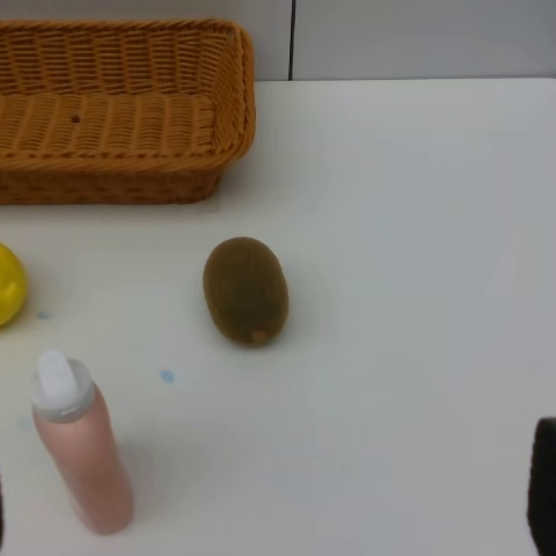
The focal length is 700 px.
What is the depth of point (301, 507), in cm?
40.2
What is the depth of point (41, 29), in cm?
61.7
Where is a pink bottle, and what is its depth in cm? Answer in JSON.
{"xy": [87, 445], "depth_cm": 31.3}
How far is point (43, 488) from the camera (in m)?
0.401
